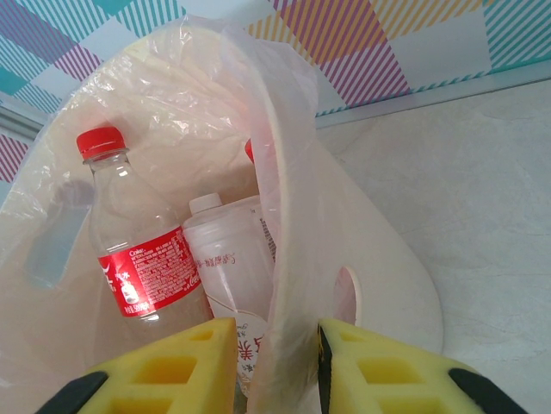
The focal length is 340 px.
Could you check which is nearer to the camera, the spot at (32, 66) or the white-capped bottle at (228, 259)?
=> The white-capped bottle at (228, 259)
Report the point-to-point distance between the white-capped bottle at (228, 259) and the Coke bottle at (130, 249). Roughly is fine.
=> 7 cm
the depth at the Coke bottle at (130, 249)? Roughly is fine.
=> 23 cm
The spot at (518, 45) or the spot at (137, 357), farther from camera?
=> The spot at (518, 45)
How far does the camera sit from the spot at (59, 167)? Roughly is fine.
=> 24 cm
